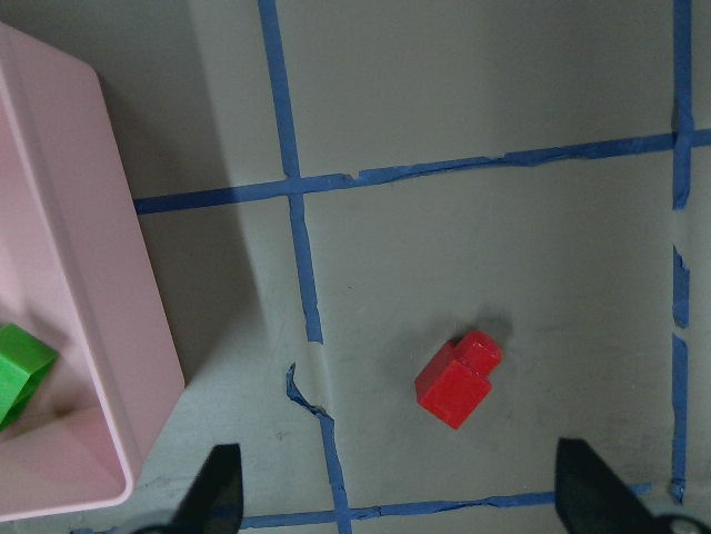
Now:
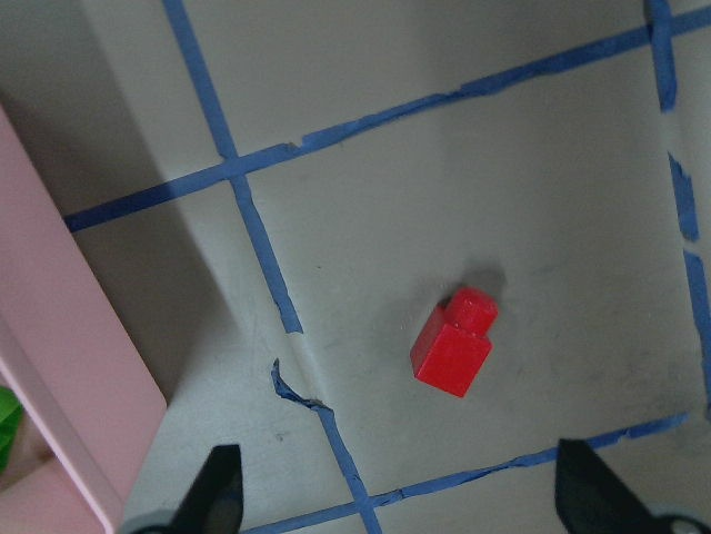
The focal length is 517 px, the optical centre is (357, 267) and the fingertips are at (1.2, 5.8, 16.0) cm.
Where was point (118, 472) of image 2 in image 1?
[143, 435]
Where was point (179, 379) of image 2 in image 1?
[201, 365]
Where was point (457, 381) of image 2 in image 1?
[455, 414]
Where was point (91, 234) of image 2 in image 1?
[155, 219]
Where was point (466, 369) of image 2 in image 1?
[464, 404]
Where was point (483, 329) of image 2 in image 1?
[486, 371]
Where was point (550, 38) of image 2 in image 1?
[589, 128]
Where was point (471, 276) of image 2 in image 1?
[483, 321]
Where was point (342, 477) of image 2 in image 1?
[328, 485]
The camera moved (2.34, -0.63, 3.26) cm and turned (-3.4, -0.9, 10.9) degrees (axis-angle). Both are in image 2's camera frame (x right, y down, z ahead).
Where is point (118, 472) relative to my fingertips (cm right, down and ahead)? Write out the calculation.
Match in image 1: (143, 435)
Lens distortion: small
With the camera's turn undone = (143, 435) rotated by (3.4, 0.9, -10.9) degrees = (188, 436)
Shift in x = 188 - 118 = 70 px
Pixels from centre = 188 - 357 = -169 px
Depth = (focal length · move right - pixels from centre · move ahead) / shift = (517 · 2.34 - (-169) · 3.26) / 70 = (1209.78 - (-550.94)) / 70 = 1760.72 / 70 = 25.2 cm
Right of the camera = (x - centre x) · depth / focal length = (118 - 357) · 25.2 / 517 = -11.6 cm
Down from the camera = (y - centre y) · depth / focal length = (472 - 267) · 25.2 / 517 = 10.0 cm
Offset = (right, down, depth) - fingertips = (-11.6, 10.0, 25.2) - (1.2, 5.8, 16.0) = (-12.8, 4.2, 9.2) cm
Between the fingers? no
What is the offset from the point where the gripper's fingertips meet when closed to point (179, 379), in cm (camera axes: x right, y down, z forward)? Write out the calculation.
Match in image 1: (201, 365)
Lens distortion: small
With the camera's turn undone = (201, 365) rotated by (3.4, 0.9, -10.9) degrees = (230, 360)
Shift in x = 230 - 179 = 51 px
Pixels from centre = 230 - 357 = -127 px
Depth = (focal length · move right - pixels from centre · move ahead) / shift = (517 · 2.34 - (-127) · 3.26) / 51 = (1209.78 - (-414.02)) / 51 = 1623.8 / 51 = 31.8 cm
Right of the camera = (x - centre x) · depth / focal length = (179 - 357) · 31.8 / 517 = -10.9 cm
Down from the camera = (y - centre y) · depth / focal length = (379 - 267) · 31.8 / 517 = 6.9 cm
Offset = (right, down, depth) - fingertips = (-10.9, 6.9, 31.8) - (1.2, 5.8, 16.0) = (-12.1, 1.1, 15.8) cm
Between the fingers? no
